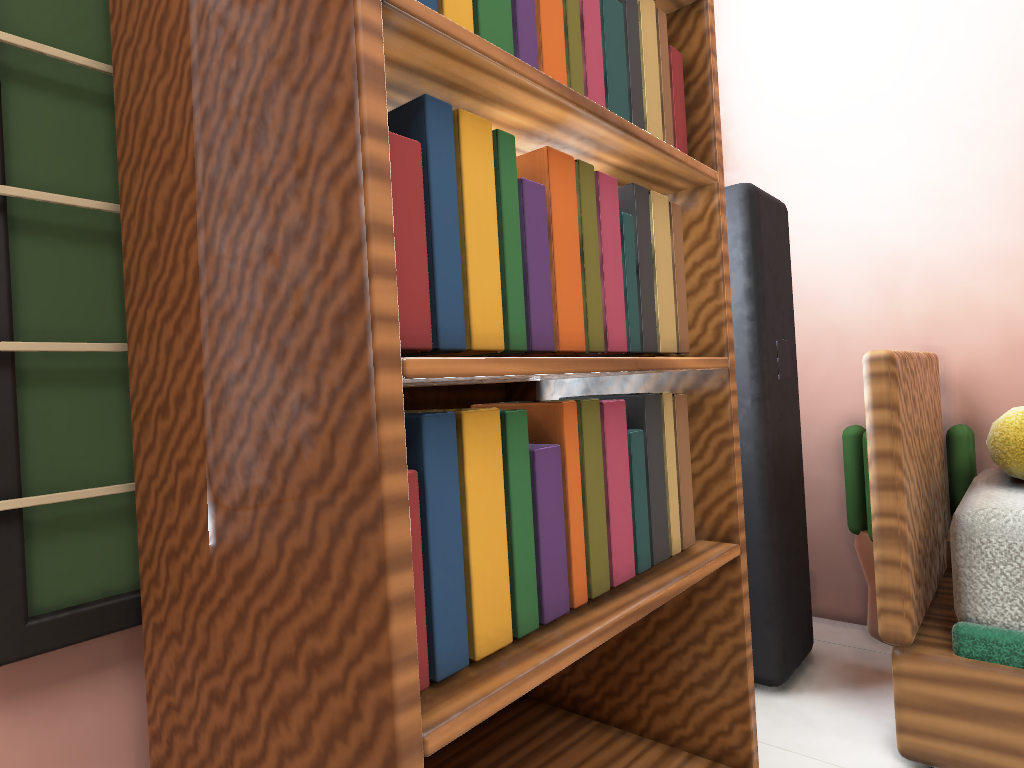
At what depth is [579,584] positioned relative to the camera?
0.85m

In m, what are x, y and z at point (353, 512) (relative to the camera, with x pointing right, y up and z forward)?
(-0.143, -0.116, 0.573)

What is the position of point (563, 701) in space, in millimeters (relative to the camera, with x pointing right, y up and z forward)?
(115, -711, 1425)

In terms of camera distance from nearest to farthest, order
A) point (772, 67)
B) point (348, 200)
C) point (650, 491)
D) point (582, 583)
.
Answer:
point (348, 200) → point (582, 583) → point (650, 491) → point (772, 67)

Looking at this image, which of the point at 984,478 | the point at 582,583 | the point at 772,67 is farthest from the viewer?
the point at 772,67

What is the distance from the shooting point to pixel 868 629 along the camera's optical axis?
1.84 metres

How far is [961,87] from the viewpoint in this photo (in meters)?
1.70

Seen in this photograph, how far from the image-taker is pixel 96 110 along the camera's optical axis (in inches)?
36.70

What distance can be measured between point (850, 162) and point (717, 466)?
4.054 ft

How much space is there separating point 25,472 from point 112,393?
0.15 m

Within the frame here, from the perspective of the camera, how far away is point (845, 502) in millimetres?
1918

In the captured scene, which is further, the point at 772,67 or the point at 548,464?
the point at 772,67

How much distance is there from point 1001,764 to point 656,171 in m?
1.21

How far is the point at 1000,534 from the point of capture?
115.6 centimetres

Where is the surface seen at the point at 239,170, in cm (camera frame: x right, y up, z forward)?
(-29.3, 22.9, 68.4)

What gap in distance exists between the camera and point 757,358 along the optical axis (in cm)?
152.8

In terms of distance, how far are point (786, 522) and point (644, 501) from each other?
77.1 centimetres

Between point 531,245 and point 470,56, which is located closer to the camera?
point 470,56

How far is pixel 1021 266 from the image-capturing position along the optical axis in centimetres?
163.6

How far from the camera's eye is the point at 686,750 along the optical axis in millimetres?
1238

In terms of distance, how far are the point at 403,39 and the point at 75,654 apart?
3.146 ft

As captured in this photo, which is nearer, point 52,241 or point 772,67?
point 52,241

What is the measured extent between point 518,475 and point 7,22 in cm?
91.4
